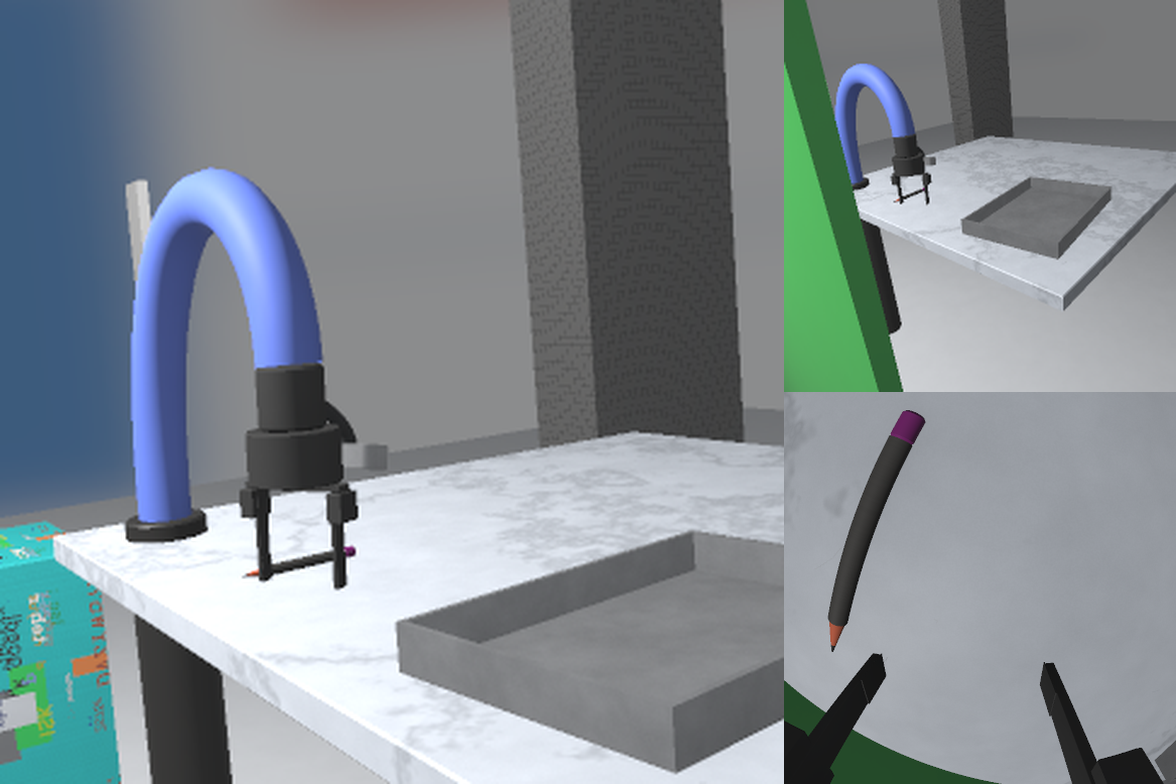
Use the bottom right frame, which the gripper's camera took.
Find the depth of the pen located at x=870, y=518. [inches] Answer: About 3.1 in.
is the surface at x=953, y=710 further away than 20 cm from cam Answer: Nope.
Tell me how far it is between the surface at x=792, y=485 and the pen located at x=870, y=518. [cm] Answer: About 6.0 cm.
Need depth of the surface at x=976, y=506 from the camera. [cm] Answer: About 8.4 cm.
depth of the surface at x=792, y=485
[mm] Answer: About 82 mm.
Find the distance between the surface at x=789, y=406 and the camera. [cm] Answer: About 6.8 cm.
